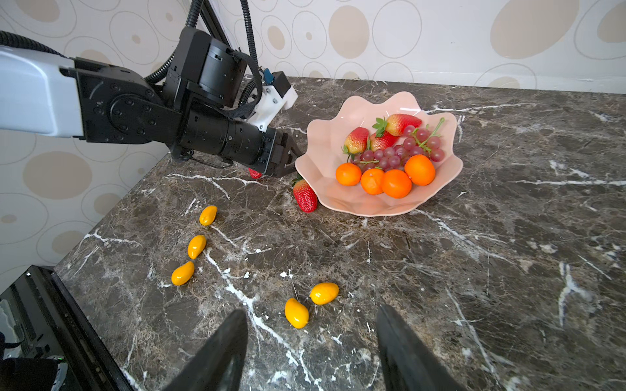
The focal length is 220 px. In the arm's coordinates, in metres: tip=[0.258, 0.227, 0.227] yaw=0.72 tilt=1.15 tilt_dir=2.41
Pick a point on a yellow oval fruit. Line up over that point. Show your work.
Yellow oval fruit: at (296, 312)
Where the gripper would land: (358, 355)
Gap right in the picture: about -0.071 m
Gap up in the picture: about 0.042 m
Picture right, in the arm's axes = (cos(yaw), sin(yaw)) = (cos(0.72), sin(0.72)) = (0.752, 0.659)
Picture up, in the arm's axes = (-sin(yaw), cos(yaw)) = (-0.659, 0.752)
Move = gap right * picture right + gap up * picture up = -0.071 * (0.752, 0.659) + 0.042 * (-0.659, 0.752) = (-0.081, -0.015) m
Goal = tip + move = (0.258, 0.227) + (-0.081, -0.015) = (0.177, 0.212) m
Length of the move = sqrt((-0.081)^2 + (-0.015)^2) = 0.082 m
Lined up to begin with (within 0.02 m)? 0.082 >= 0.02, so no
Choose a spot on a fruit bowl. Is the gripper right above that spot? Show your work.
Fruit bowl: at (318, 163)
Where the gripper would land: (358, 355)
Gap right in the picture: about -0.031 m
Gap up in the picture: about 0.264 m
Picture right, in the arm's axes = (cos(yaw), sin(yaw)) = (cos(0.72), sin(0.72)) = (0.752, 0.659)
Picture up, in the arm's axes = (-sin(yaw), cos(yaw)) = (-0.659, 0.752)
Move = gap right * picture right + gap up * picture up = -0.031 * (0.752, 0.659) + 0.264 * (-0.659, 0.752) = (-0.197, 0.178) m
Goal = tip + move = (0.258, 0.227) + (-0.197, 0.178) = (0.061, 0.405) m
Length of the move = sqrt((-0.197)^2 + 0.178^2) = 0.266 m
Lined up (within 0.02 m)? 0.266 >= 0.02, so no
